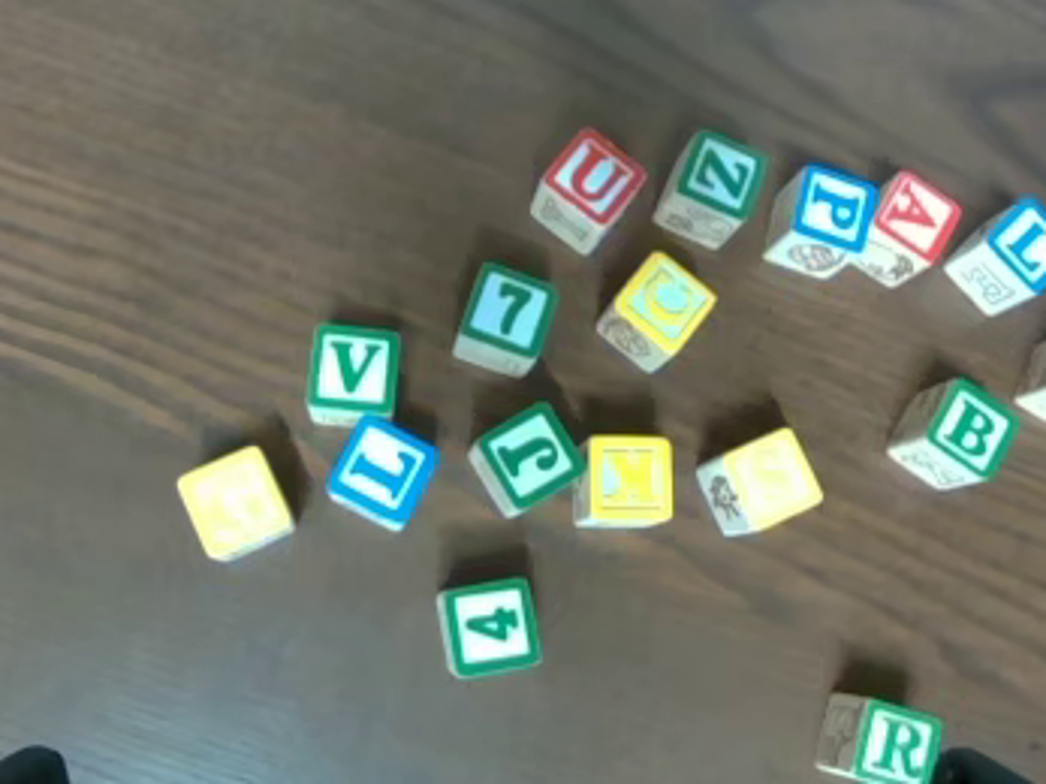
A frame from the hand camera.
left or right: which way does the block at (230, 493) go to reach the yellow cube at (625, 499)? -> Right.
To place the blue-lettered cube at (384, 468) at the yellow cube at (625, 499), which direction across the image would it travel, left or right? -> Right.
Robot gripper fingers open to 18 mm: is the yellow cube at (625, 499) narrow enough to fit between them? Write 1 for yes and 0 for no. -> 0
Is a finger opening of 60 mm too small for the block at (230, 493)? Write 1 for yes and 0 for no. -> 0
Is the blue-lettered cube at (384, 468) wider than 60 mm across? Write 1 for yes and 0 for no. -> 0
